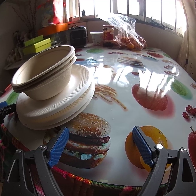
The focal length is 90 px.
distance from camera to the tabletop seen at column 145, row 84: 19.4cm
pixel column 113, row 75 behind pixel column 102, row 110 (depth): 7.9cm
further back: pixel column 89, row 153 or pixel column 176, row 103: pixel column 176, row 103
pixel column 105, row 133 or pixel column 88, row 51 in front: pixel column 105, row 133
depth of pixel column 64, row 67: 11.7cm
